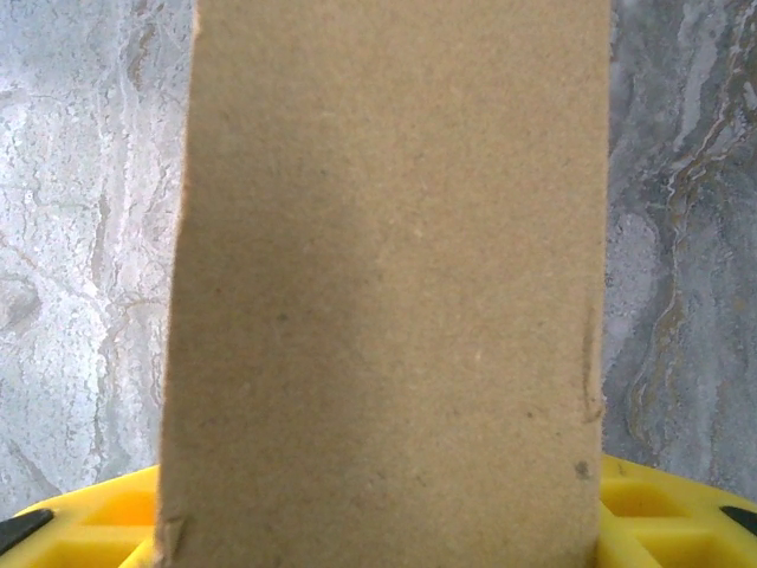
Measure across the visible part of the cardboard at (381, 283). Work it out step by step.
Actual span ≈ 5.1 cm
Endpoints: (175, 280), (601, 287)
Apparent span = √((601 - 175)² + (287 - 280)²) = 426 px
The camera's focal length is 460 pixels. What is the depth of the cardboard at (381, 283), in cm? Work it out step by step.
Distance = focal length · actual span / apparent span = 460 · 5.1 / 426 = 5.5 cm
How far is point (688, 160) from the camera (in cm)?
26.4
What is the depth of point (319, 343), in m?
0.055
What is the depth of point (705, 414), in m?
0.261
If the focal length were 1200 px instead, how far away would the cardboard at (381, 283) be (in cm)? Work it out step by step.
Distance = focal length · actual span / apparent span = 1200 · 5.1 / 426 = 14.4 cm
